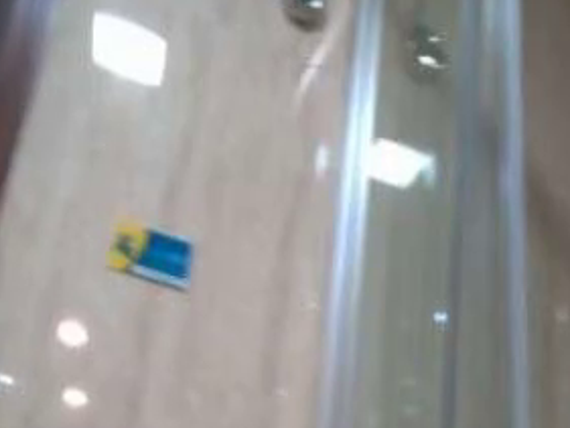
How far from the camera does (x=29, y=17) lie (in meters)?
1.144

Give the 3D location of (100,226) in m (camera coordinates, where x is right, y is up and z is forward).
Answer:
(-0.285, -0.014, 1.080)

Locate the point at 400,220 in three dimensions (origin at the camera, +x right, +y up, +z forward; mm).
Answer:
(188, -6, 1061)

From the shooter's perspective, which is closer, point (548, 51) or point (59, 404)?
point (59, 404)

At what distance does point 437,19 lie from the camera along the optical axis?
1.063 metres

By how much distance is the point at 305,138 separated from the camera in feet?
4.023

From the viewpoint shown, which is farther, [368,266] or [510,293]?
[368,266]

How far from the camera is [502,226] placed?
2.410 feet

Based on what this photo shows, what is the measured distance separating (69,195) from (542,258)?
35.04 inches

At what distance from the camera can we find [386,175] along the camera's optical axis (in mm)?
1129

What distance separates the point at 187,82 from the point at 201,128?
0.071 meters

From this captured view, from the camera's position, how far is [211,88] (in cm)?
120.8

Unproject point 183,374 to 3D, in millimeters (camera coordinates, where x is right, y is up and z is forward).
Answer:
(-156, -187, 1055)

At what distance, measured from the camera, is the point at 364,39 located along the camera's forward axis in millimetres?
1284

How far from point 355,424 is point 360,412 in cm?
1.6

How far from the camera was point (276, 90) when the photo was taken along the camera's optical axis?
4.075 feet

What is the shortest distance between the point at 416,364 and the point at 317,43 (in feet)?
1.907

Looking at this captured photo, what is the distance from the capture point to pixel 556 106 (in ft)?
4.706

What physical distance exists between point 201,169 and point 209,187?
0.028m

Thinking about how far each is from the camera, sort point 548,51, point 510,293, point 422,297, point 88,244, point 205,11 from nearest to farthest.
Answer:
1. point 510,293
2. point 422,297
3. point 88,244
4. point 205,11
5. point 548,51

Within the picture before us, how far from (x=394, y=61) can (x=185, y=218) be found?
426mm

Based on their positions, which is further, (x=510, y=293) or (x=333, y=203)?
(x=333, y=203)

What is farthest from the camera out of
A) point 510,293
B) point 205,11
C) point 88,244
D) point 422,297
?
point 205,11
